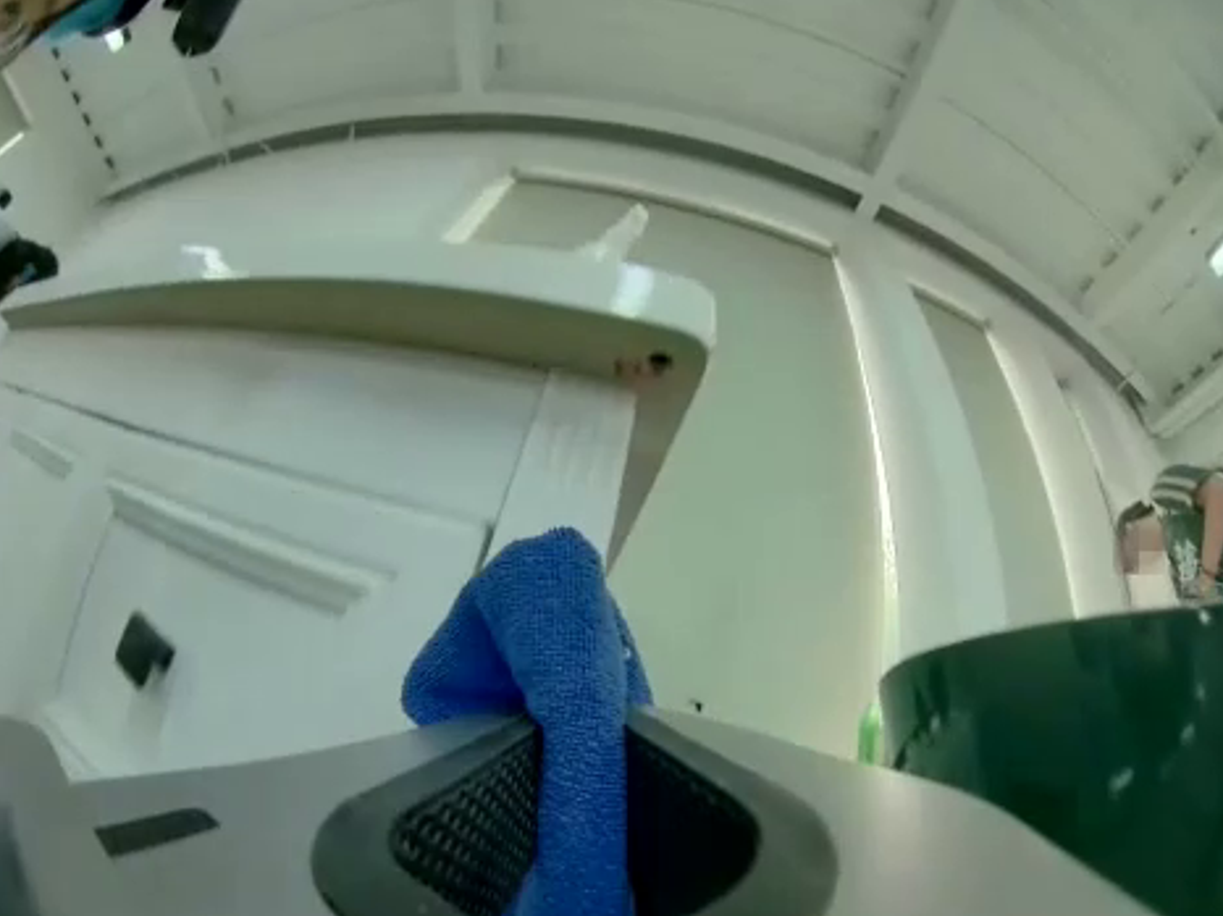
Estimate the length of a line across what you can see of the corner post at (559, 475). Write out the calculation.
Physical span ~ 5.1 cm
Endpoints: (518, 462), (618, 495)
Span in the image = sqrt((618 - 518)**2 + (495 - 462)**2) = 105 px
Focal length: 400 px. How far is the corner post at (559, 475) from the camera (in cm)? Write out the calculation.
Distance from the camera = focal length * physical span / span in the image = 400 * 5.1 / 105 = 19.4 cm
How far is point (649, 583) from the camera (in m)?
0.84
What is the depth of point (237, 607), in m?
0.15
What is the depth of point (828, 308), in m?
1.39
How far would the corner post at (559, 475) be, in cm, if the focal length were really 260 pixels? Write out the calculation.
Distance from the camera = focal length * physical span / span in the image = 260 * 5.1 / 105 = 12.6 cm
